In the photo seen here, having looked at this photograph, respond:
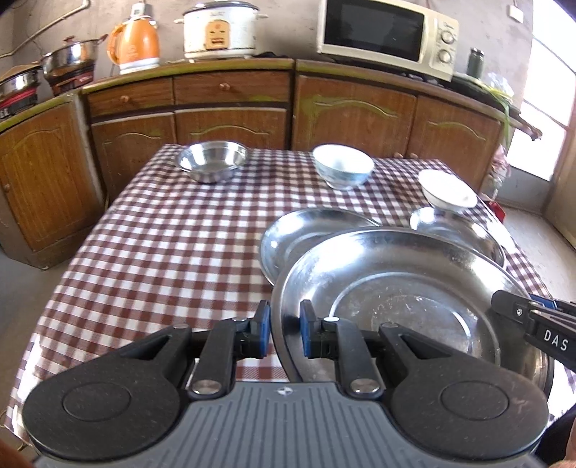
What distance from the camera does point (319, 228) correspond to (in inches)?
17.23

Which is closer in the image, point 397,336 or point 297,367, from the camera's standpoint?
point 397,336

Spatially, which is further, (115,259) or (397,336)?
(115,259)

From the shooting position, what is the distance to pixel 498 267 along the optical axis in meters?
0.170

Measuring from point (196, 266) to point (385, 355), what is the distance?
329mm

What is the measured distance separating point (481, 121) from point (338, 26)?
57.0 cm

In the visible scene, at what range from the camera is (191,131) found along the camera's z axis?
2.569ft

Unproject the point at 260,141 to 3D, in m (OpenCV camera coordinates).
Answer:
(-0.083, -0.330, 0.811)

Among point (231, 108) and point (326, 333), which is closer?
point (326, 333)

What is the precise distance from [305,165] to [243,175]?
0.510 feet

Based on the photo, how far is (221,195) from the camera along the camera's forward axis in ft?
1.669

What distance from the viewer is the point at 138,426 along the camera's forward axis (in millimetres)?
41

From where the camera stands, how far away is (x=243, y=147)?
573 millimetres

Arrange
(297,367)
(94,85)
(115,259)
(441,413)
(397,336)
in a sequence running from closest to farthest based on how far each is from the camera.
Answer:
(441,413)
(397,336)
(297,367)
(115,259)
(94,85)

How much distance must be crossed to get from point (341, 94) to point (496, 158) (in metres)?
0.793

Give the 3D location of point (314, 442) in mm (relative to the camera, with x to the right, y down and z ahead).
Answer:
(6, 39, 42)

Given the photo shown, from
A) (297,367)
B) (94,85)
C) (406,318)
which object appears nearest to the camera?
(297,367)

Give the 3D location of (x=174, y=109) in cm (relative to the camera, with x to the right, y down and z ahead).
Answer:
(-36.5, -44.0, 73.5)

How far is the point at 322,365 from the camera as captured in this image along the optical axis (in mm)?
145

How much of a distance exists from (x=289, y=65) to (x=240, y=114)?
215 mm

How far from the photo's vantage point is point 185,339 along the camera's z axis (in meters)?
0.084

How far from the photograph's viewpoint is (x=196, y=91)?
699 mm

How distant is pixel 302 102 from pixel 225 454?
821 mm
